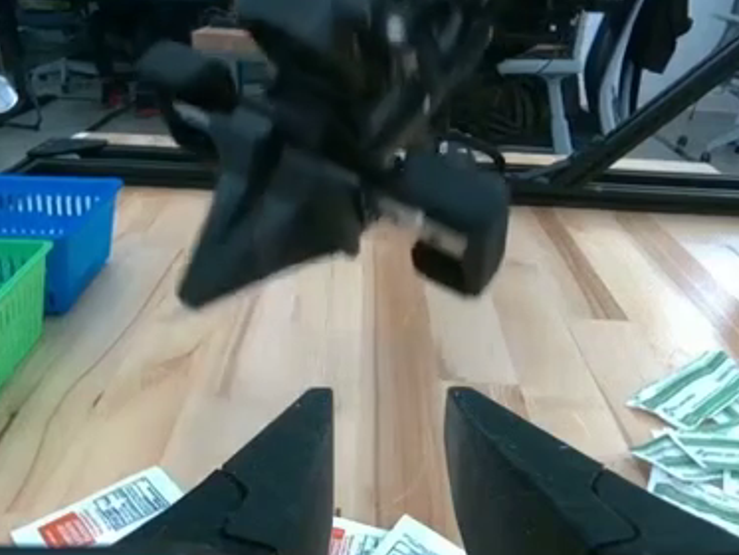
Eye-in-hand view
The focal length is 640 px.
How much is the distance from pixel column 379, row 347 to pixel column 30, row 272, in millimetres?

194

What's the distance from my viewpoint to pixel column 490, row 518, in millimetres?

84

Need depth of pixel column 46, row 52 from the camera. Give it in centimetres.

363.2

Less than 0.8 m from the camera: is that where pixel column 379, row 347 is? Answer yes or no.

Yes.

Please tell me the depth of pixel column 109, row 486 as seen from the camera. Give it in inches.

10.3

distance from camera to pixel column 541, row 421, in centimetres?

32.3

